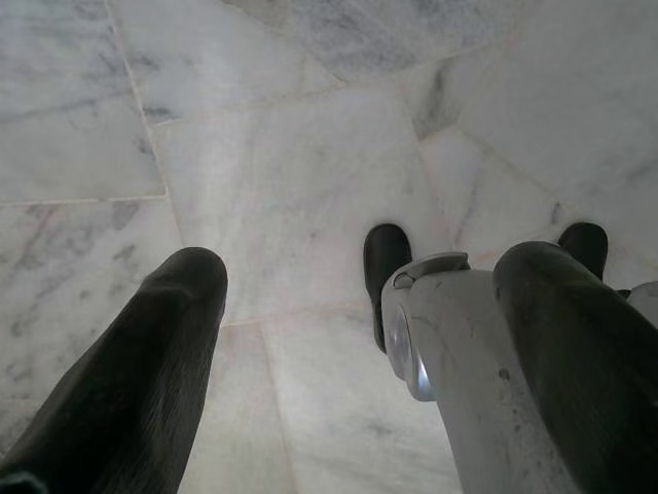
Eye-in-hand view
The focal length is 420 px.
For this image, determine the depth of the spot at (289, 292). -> ~24.0 inches
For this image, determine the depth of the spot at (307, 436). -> ~24.6 inches
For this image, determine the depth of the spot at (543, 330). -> ~3.2 inches
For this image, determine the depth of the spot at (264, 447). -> ~24.7 inches
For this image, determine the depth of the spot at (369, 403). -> ~24.3 inches
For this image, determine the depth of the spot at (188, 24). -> ~22.5 inches
